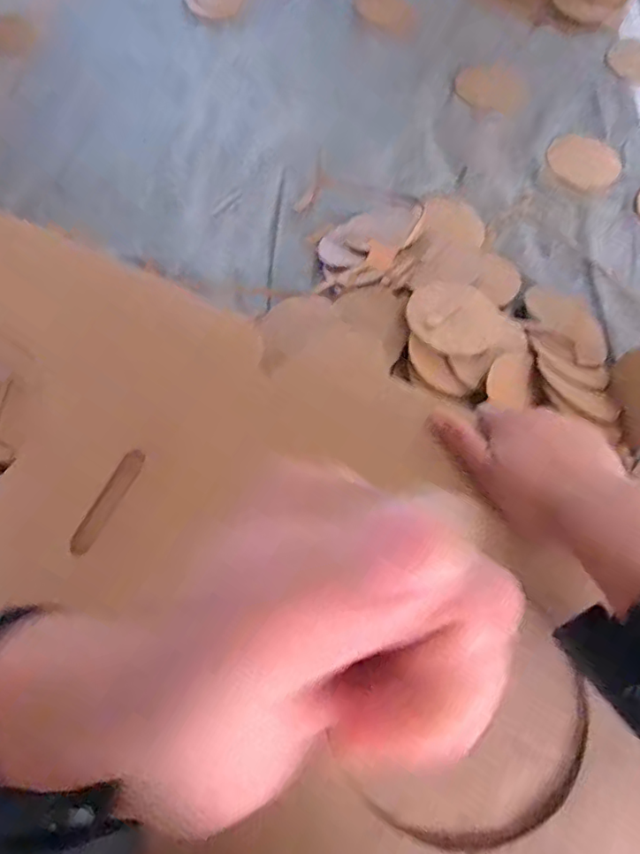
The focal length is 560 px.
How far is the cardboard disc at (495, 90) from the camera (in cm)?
142.8
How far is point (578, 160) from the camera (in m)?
1.31
